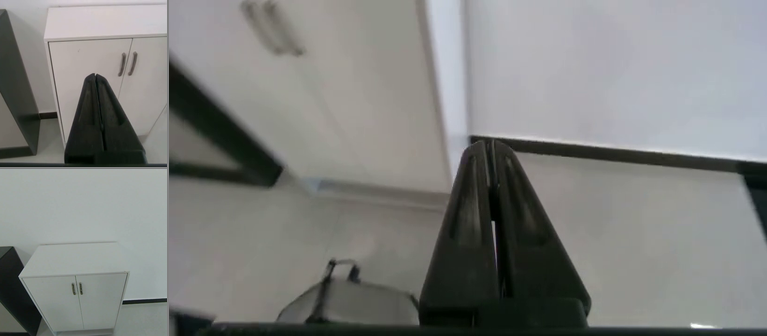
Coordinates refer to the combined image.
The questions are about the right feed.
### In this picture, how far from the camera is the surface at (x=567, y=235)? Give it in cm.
105.0 cm

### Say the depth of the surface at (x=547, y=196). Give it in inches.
43.4 in

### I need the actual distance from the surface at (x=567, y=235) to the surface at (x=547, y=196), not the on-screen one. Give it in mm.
149 mm

